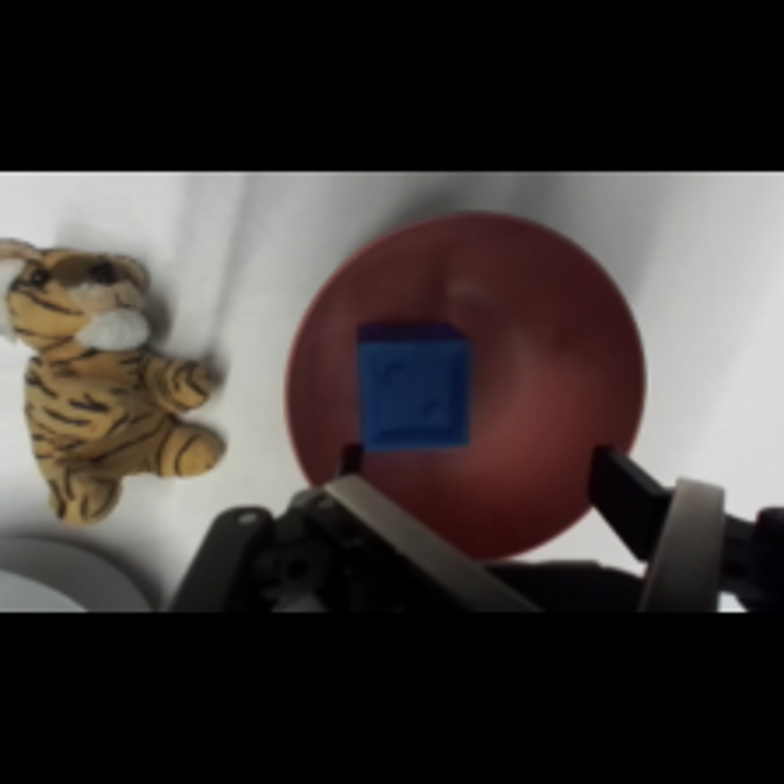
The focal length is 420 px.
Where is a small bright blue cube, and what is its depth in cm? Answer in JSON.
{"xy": [414, 383], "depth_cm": 20.1}
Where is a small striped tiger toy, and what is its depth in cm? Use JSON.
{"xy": [103, 411], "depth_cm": 18.6}
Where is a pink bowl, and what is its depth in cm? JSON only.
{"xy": [558, 362], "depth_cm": 24.7}
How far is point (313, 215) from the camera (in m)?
0.242
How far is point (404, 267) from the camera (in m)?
0.221
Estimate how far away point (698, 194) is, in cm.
25.0
